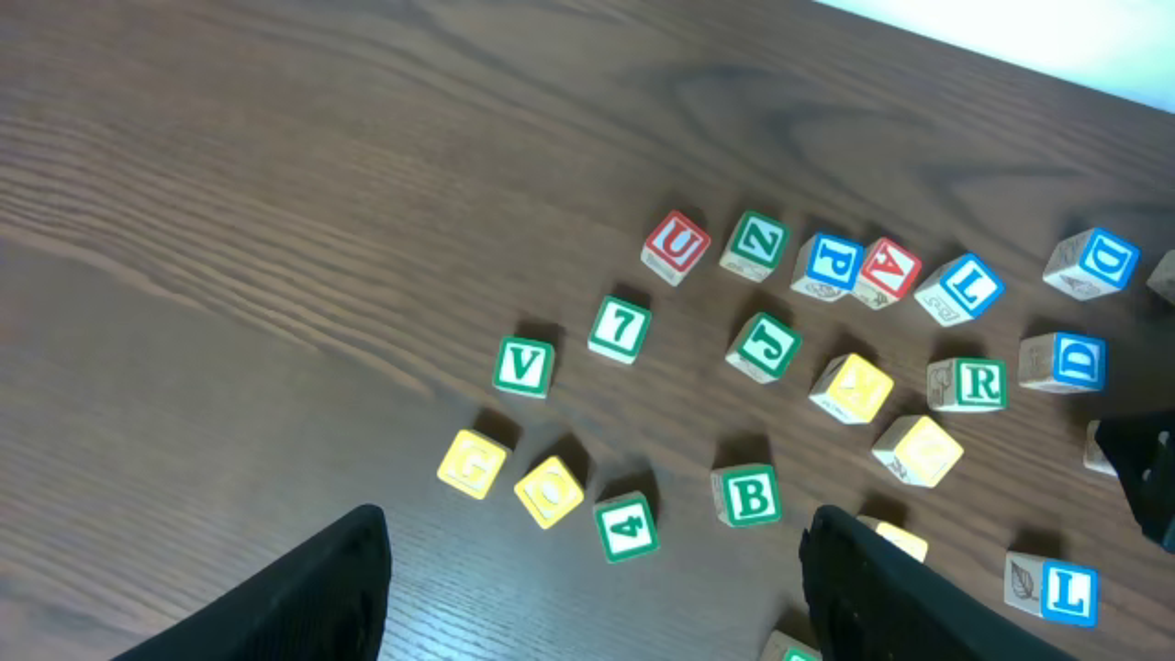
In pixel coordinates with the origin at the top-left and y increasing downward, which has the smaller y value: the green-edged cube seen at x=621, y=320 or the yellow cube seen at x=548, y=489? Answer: the green-edged cube
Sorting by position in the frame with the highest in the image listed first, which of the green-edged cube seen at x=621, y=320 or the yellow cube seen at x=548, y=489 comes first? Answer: the green-edged cube
